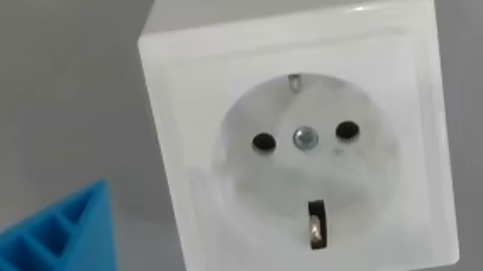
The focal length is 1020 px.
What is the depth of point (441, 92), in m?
0.212
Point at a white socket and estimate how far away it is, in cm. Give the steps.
Location: (295, 87)
Endpoints: (162, 148), (442, 108)
Size in pixels = sqrt((442 - 162)^2 + (148 - 108)^2) = 283 px
Real size: about 5.9 cm
Depth = focal length * real size / size in pixels = 1020 * 5.9 / 283 = 21.3 cm
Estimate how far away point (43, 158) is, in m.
0.268
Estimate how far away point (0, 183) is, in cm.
27.1
